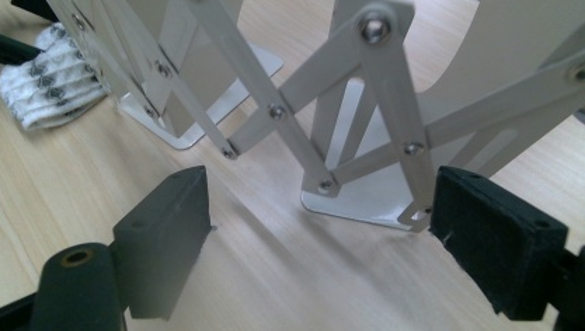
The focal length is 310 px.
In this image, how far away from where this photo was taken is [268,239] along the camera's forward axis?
207mm

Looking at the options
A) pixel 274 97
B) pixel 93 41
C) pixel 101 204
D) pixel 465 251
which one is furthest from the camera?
pixel 101 204

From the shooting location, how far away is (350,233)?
0.21 m

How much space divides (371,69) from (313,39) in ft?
0.78

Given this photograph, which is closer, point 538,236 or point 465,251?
point 538,236

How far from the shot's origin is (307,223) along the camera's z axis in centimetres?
21.4

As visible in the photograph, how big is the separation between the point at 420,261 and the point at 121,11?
22.1 centimetres

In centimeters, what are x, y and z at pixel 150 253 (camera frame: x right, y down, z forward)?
(-3.0, 1.9, 6.5)

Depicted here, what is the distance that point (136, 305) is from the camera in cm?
6.8

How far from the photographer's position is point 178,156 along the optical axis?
0.24 meters

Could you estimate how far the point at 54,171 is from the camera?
0.23m

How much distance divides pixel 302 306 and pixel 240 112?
0.16 meters

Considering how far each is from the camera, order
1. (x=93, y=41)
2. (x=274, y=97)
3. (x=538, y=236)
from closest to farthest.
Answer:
(x=538, y=236)
(x=274, y=97)
(x=93, y=41)

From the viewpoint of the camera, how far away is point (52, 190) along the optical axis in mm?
218

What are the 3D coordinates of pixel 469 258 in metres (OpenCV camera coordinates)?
(0.048, 0.025, 0.083)

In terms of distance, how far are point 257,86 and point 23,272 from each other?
192mm

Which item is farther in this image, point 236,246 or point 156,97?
point 236,246

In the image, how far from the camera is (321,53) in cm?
10.6

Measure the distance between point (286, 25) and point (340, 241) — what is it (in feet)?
0.79

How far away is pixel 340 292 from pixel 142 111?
0.21 meters

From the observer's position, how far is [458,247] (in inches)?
3.44

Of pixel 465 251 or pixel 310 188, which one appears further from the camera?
pixel 310 188

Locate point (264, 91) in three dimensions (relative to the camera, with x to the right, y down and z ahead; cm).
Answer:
(-1.2, -3.1, 13.0)
